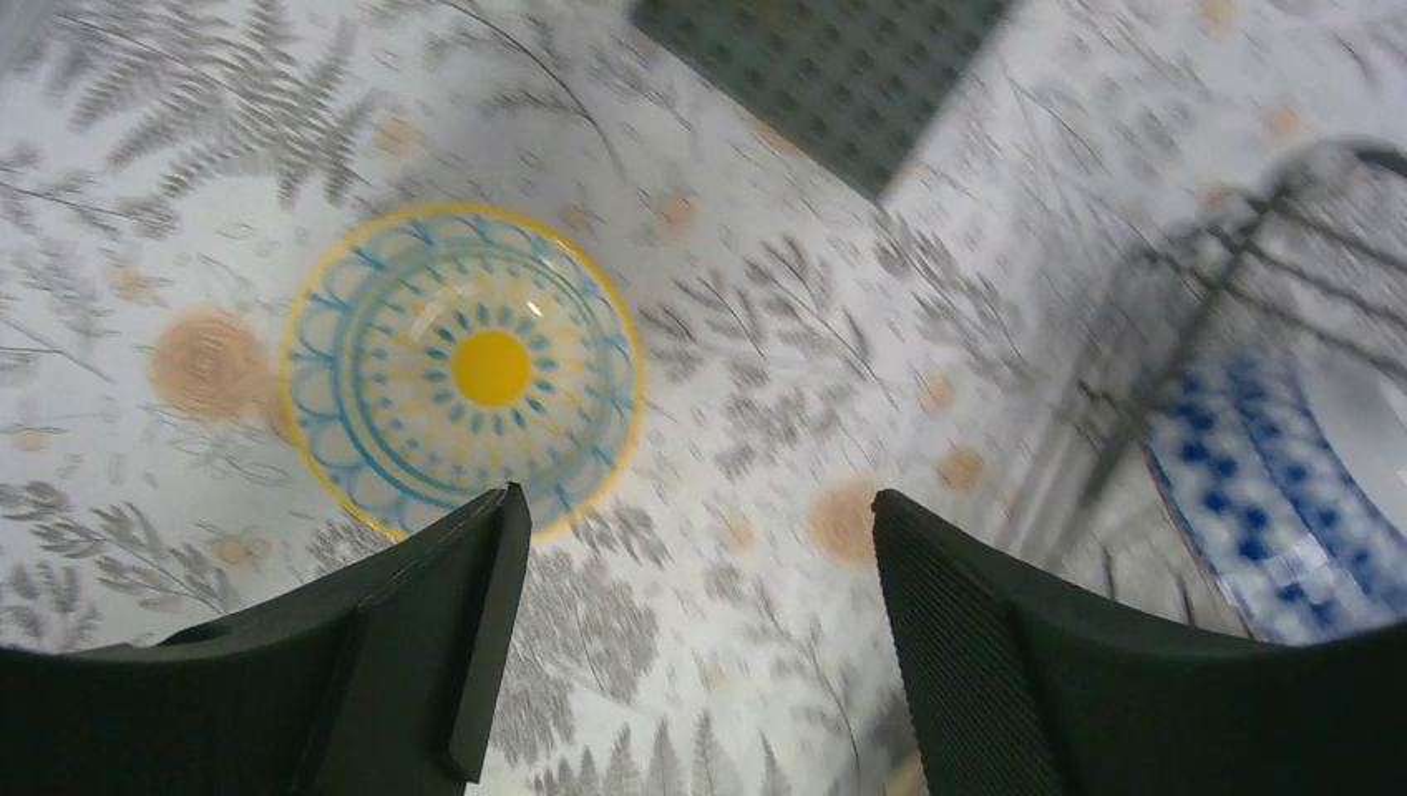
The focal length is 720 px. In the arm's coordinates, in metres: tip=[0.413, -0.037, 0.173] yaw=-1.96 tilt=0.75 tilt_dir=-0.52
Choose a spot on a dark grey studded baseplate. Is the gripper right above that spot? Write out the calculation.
Dark grey studded baseplate: pixel (842, 67)
Going straight down, the gripper lands at: (656, 400)
Error right in the image ≈ 0.074 m
Error up in the image ≈ 0.138 m
Image right, in the arm's axes = (cos(yaw), sin(yaw)) = (cos(-1.96), sin(-1.96)) = (-0.379, -0.925)
Image up, in the arm's axes = (-sin(yaw), cos(yaw)) = (0.925, -0.379)
Move = error right * image right + error up * image up = 0.074 * (-0.379, -0.925) + 0.138 * (0.925, -0.379) = (0.100, -0.121) m
New position = tip + move = (0.413, -0.037) + (0.100, -0.121) = (0.513, -0.158) m
Distance to move = sqrt(0.100^2 + (-0.121)^2) = 0.157 m
Lined up (within 0.02 m)? 0.157 >= 0.02, so no
